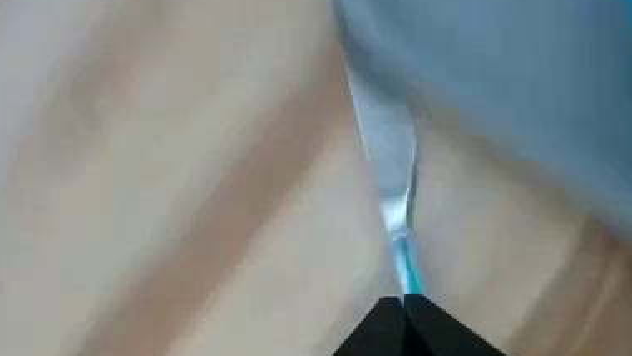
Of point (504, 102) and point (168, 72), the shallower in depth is point (504, 102).
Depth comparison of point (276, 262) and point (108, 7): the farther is point (108, 7).
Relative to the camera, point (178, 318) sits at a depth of 21.2 centimetres.
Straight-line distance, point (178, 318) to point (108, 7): 14.0 centimetres.
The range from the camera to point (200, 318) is 20.9 centimetres.
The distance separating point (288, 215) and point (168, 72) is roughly 8.3 centimetres.
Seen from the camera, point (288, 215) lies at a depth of 20.6 centimetres.
